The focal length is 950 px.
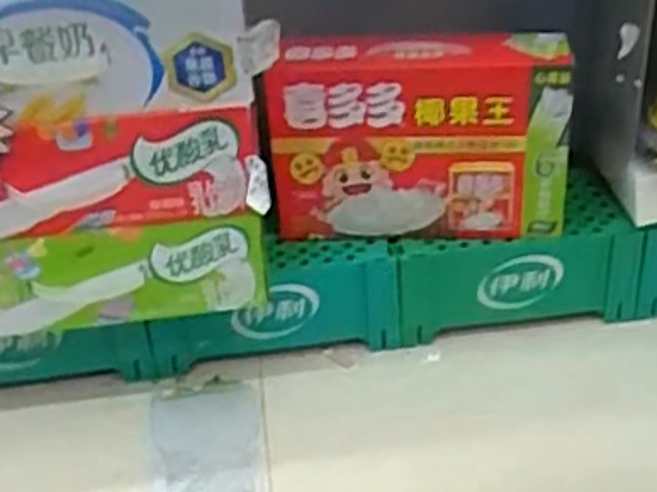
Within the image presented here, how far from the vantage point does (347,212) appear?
1.030 m

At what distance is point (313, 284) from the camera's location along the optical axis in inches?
40.23

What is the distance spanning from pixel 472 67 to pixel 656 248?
0.305m

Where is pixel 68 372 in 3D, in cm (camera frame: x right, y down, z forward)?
(-28.3, 13.8, 104.7)

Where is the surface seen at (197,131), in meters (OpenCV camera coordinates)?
(-0.116, -0.102, 0.853)

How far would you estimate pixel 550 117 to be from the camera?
0.959 metres

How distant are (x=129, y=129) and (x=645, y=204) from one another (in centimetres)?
54.7

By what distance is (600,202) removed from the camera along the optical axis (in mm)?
1083

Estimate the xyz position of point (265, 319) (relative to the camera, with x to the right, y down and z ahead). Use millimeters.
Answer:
(-67, 79, 1017)

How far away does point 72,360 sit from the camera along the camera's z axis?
3.402 feet

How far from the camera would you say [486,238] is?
1.032m

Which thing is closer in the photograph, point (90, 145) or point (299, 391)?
point (90, 145)

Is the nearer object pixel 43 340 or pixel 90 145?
pixel 90 145

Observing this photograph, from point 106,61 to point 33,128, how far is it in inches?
3.49

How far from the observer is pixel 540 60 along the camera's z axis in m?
0.941

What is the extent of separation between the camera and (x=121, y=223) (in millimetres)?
890

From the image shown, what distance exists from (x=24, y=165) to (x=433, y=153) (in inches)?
15.81

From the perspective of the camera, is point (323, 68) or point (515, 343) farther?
point (515, 343)

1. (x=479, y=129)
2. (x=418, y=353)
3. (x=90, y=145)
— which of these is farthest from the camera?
(x=418, y=353)

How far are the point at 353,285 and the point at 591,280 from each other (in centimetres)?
27.3

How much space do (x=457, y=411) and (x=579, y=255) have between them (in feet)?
0.738

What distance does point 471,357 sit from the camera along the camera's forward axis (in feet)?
3.400

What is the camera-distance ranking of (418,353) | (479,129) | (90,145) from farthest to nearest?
(418,353)
(479,129)
(90,145)
